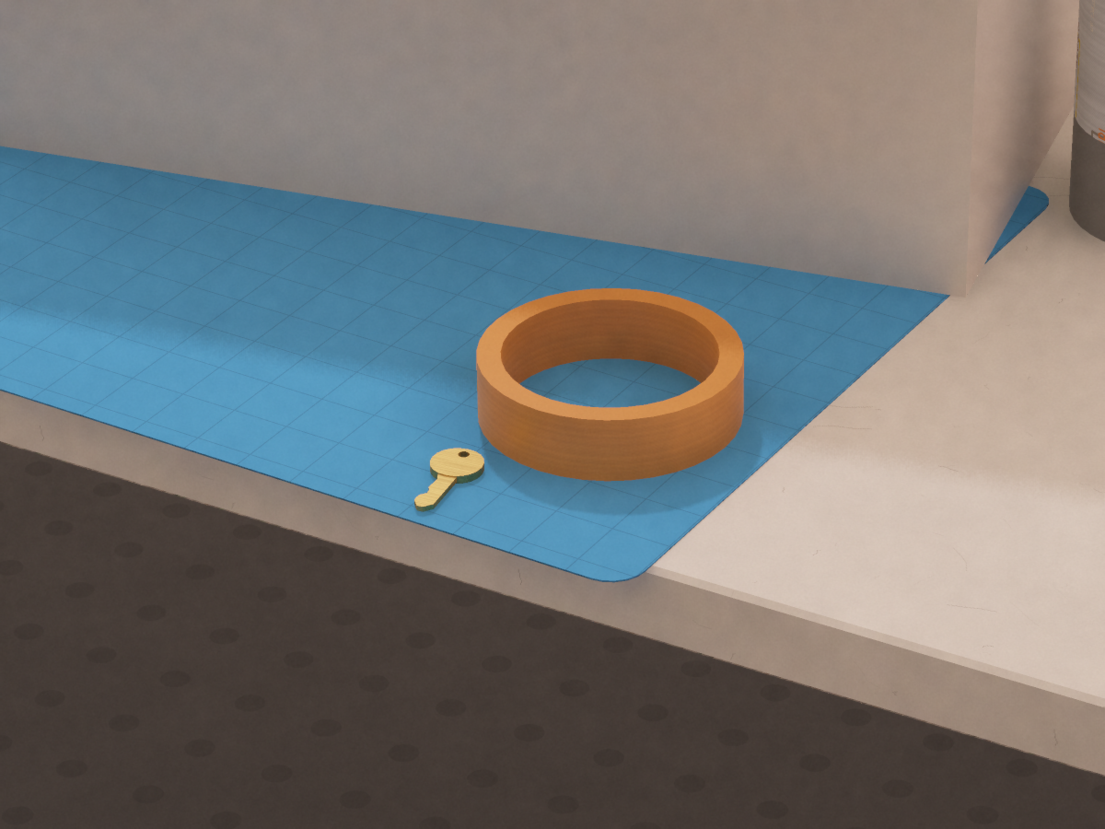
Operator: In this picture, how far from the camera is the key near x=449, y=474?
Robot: 153 centimetres
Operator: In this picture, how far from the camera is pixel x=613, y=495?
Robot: 152 centimetres
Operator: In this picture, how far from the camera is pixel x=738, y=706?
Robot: 250 centimetres
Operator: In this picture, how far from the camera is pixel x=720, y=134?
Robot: 164 centimetres
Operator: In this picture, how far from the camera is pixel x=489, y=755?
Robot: 247 centimetres
